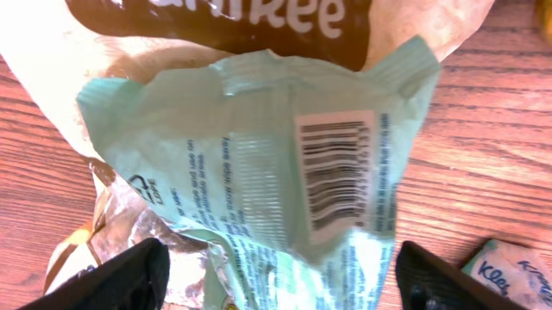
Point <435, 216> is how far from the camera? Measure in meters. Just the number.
0.137
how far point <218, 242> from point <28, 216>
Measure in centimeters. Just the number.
16.4
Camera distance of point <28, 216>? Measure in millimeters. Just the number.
172
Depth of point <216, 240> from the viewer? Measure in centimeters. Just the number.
8.4
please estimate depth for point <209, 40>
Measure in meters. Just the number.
0.097
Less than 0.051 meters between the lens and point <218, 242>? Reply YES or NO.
NO
